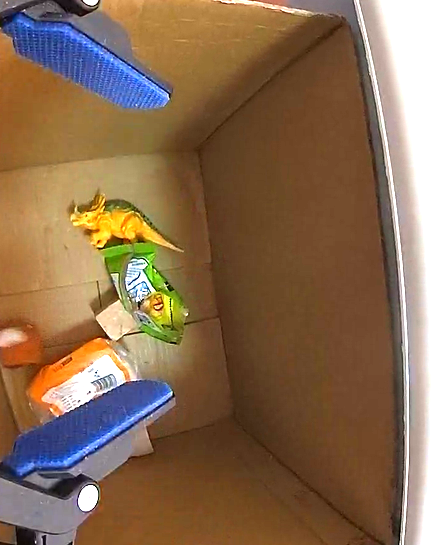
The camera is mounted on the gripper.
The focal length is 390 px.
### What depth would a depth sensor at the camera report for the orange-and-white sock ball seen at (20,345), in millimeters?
approximately 367 millimetres

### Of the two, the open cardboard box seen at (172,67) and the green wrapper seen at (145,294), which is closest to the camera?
the open cardboard box

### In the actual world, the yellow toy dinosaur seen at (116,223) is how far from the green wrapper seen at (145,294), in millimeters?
approximately 81 millimetres

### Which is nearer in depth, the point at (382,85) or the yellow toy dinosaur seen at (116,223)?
the point at (382,85)

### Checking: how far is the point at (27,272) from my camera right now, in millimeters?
approximately 395 millimetres

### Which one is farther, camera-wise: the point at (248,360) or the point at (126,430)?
the point at (248,360)

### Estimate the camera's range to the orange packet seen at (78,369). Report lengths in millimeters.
approximately 375 millimetres

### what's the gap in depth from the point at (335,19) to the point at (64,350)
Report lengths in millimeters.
approximately 236 millimetres

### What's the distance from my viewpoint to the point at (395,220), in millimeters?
approximately 148 millimetres

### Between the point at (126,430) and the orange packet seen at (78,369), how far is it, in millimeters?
approximately 317 millimetres

